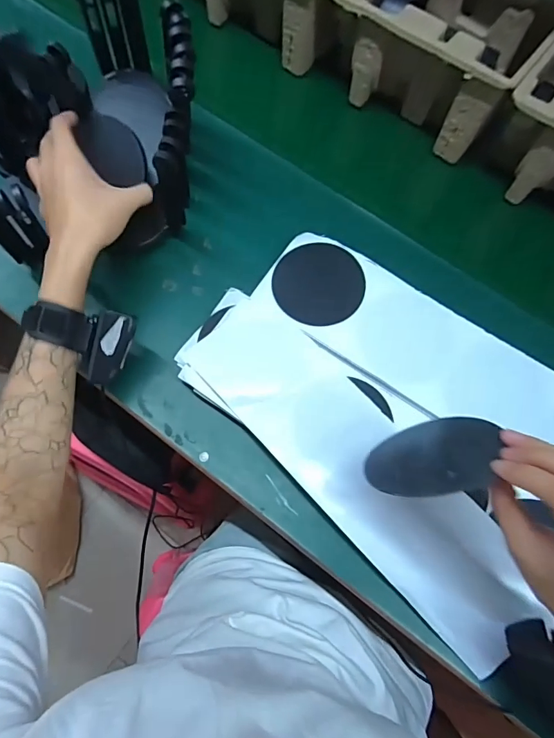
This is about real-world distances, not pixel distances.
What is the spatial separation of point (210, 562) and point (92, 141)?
1.643 ft

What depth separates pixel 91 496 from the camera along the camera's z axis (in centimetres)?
103.8

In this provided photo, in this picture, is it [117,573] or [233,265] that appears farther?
[117,573]

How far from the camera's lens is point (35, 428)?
342 millimetres

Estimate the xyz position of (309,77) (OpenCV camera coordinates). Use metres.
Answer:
(0.036, -0.378, 0.620)

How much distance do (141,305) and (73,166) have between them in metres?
0.143

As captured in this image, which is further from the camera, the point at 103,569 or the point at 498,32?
the point at 103,569

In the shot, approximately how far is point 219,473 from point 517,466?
25.2 cm

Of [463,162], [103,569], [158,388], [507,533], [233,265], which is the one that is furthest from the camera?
[103,569]

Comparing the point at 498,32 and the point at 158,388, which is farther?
the point at 498,32

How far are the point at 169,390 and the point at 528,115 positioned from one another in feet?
1.504

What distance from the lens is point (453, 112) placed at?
0.533 meters

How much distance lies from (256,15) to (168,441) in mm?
577

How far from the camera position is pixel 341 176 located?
0.665m

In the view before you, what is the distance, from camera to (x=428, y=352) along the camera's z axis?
1.466 feet

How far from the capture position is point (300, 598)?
1.469 ft

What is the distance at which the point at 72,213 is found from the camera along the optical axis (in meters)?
0.370

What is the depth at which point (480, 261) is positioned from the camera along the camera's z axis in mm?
629

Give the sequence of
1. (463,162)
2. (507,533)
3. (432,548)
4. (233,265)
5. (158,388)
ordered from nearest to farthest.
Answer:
1. (507,533)
2. (432,548)
3. (158,388)
4. (233,265)
5. (463,162)

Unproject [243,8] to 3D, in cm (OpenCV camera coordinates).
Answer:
(-5.1, -47.3, 62.4)

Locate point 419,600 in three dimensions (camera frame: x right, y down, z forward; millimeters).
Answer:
(125, 208, 375)

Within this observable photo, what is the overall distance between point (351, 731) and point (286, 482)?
0.199m

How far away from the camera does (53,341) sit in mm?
354
